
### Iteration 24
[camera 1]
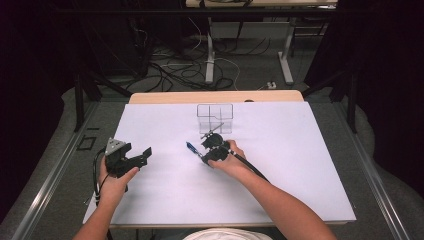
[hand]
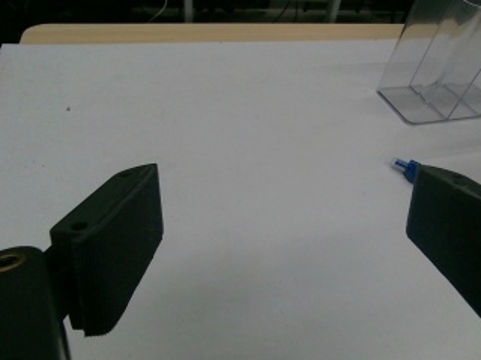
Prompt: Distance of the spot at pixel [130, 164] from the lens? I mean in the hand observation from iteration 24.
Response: 0.225m, roughly.


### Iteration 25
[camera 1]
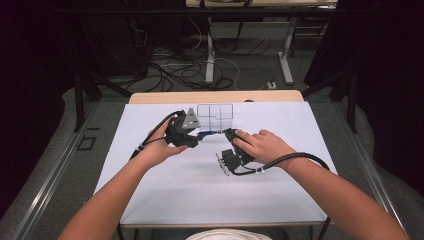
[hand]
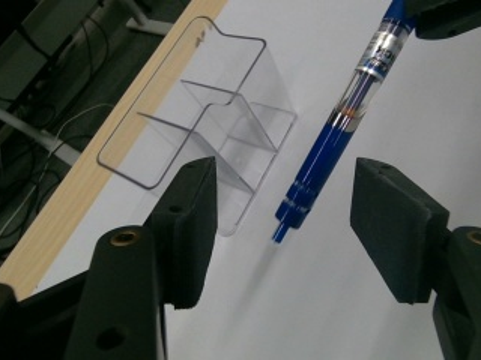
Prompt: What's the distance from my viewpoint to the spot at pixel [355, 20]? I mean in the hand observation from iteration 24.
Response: It's 2.102m away.

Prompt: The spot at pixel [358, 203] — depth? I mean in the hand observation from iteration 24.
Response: The depth is 0.216m.

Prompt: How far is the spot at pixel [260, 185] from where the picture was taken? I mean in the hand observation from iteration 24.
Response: Somewhere near 0.221m.

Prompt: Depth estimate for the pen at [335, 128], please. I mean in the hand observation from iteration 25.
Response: It's roughly 0.122m from the lens.

